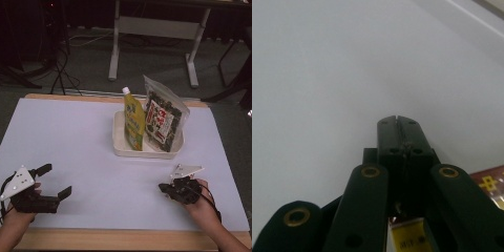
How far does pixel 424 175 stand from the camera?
0.075m

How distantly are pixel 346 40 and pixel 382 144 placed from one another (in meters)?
0.100

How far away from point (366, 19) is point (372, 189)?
13.6 cm

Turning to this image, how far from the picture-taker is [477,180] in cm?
8.8

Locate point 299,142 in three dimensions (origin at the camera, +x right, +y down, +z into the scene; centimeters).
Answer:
(-4.4, 0.9, 12.6)

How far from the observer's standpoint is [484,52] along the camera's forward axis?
14.4 centimetres

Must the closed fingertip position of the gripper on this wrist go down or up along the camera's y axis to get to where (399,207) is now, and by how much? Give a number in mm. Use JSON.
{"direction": "down", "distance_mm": 20}

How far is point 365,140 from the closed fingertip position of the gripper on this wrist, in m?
0.018

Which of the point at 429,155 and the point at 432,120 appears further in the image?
the point at 432,120

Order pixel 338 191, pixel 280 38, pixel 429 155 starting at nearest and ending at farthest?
1. pixel 429 155
2. pixel 338 191
3. pixel 280 38

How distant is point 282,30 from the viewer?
0.530 ft

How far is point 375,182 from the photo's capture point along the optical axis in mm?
66

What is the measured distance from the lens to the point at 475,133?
0.123m

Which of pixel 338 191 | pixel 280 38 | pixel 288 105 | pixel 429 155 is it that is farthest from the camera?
pixel 280 38

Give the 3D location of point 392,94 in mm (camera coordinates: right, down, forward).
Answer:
(8, -18, 135)

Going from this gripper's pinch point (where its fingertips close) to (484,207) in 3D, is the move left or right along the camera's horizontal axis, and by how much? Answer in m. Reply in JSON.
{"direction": "right", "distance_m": 0.019}

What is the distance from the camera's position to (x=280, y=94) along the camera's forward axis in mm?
140

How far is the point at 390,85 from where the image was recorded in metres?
0.138

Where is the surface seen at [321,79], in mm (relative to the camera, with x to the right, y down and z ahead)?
(-35, -29, 142)

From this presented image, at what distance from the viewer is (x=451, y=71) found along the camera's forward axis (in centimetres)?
13.9

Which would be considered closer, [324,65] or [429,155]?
[429,155]

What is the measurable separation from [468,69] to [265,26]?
145mm

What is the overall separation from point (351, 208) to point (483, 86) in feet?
0.368

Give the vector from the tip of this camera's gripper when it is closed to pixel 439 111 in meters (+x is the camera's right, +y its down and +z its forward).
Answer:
(0.028, -0.014, 0.017)

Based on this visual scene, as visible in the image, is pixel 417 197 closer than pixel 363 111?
Yes

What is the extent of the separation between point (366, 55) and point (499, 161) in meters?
0.099

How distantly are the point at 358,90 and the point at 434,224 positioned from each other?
0.295ft
